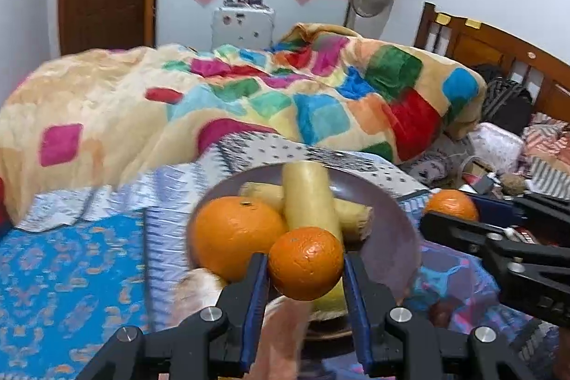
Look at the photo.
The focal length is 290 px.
[INFO] width across the orange at (305, 260) (cm): 3
[INFO] the brown plate at (390, 252) vs the orange at (305, 260) farther: brown plate
[INFO] the wooden headboard at (516, 59) compared to the colourful blanket at (96, 118), nearer: colourful blanket
